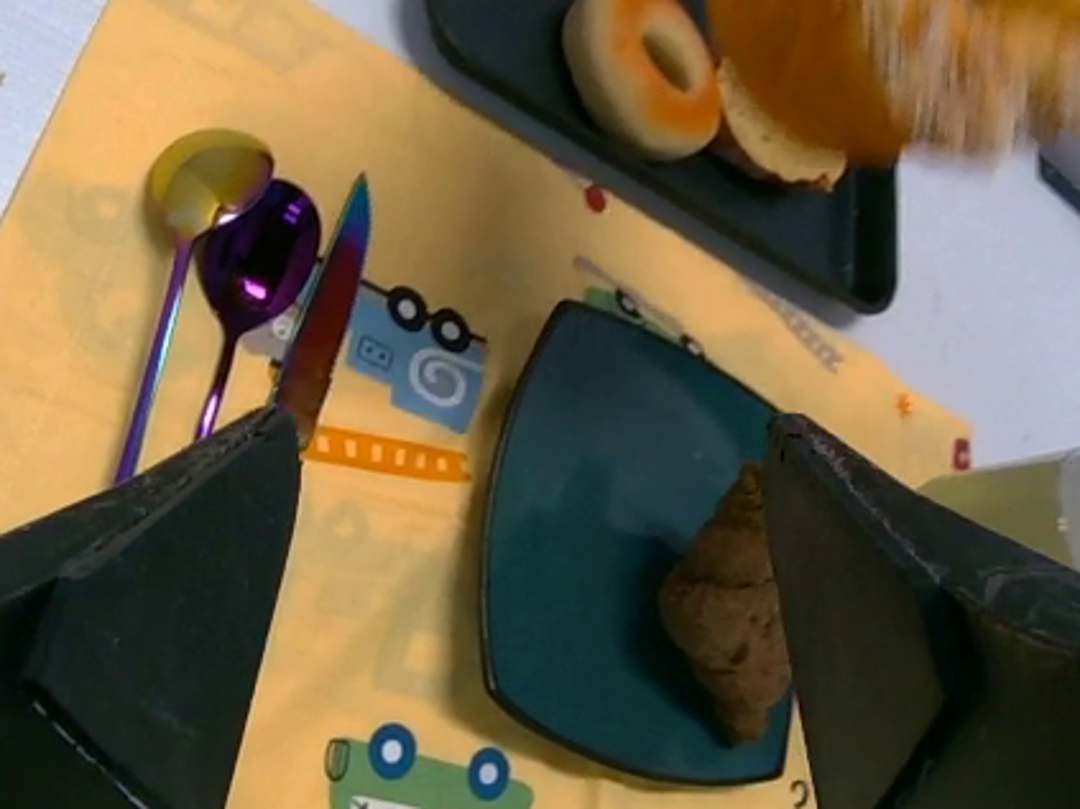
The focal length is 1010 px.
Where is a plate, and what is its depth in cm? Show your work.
Pixel: (629, 432)
Opposite edges: (637, 322), (637, 774)
Span in pixels = 774 - 322 = 452 px
Real span ≈ 18.8 cm
Distance from the camera = focal length · real span / span in pixels = 1010 · 18.8 / 452 = 42.0 cm
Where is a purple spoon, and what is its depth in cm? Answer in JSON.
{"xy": [256, 261], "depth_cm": 35.0}
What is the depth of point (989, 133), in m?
0.260
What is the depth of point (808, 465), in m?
0.121
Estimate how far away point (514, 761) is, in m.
0.381
